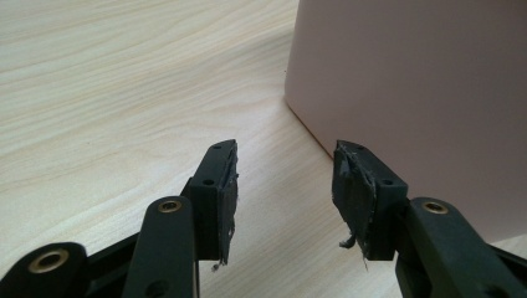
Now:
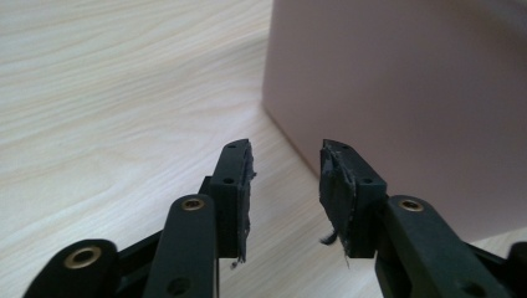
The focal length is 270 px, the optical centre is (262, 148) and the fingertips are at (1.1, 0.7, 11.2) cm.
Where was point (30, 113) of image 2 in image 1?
[57, 113]
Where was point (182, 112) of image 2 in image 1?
[205, 109]
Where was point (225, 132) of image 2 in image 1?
[249, 128]
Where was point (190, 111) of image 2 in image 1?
[213, 108]
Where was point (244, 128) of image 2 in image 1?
[267, 124]
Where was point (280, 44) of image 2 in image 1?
[303, 42]
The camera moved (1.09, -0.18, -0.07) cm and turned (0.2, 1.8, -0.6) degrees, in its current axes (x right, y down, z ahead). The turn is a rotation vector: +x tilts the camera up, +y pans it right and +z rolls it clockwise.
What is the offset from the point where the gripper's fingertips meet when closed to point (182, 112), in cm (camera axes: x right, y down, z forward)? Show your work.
In image 1: (205, 109)
Lens distortion: small
Without the rotation = (205, 109) rotated by (-0.2, -1.8, 0.6) degrees = (197, 109)
Disparity in x = 197 - 182 = 15 px
Pixels from centre = 197 - 262 = -65 px
Depth = (focal length * move right - pixels from centre * move ahead) / disparity = (270 * 1.09 - (-65) * (-0.07)) / 15 = (294.3 - 4.55) / 15 = 289.75 / 15 = 19.3 cm
Right of the camera = (x - centre x) * depth / focal length = (182 - 262) * 19.3 / 270 = -5.7 cm
Down from the camera = (y - centre y) * depth / focal length = (112 - 148) * 19.3 / 270 = -2.6 cm
Offset = (right, down, depth) - fingertips = (-5.7, -2.6, 19.3) - (1.1, 0.7, 11.2) = (-6.8, -3.3, 8.1) cm
Between the fingers? no
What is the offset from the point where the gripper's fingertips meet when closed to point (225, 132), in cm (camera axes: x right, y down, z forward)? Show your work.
In image 1: (249, 128)
Lens distortion: small
Without the rotation = (249, 128) rotated by (-0.2, -1.8, 0.6) degrees = (241, 129)
Disparity in x = 241 - 225 = 16 px
Pixels from centre = 241 - 262 = -21 px
Depth = (focal length * move right - pixels from centre * move ahead) / disparity = (270 * 1.09 - (-21) * (-0.07)) / 16 = (294.3 - 1.47) / 16 = 292.83 / 16 = 18.3 cm
Right of the camera = (x - centre x) * depth / focal length = (225 - 262) * 18.3 / 270 = -2.5 cm
Down from the camera = (y - centre y) * depth / focal length = (132 - 148) * 18.3 / 270 = -1.1 cm
Offset = (right, down, depth) - fingertips = (-2.5, -1.1, 18.3) - (1.1, 0.7, 11.2) = (-3.6, -1.8, 7.1) cm
Between the fingers? no
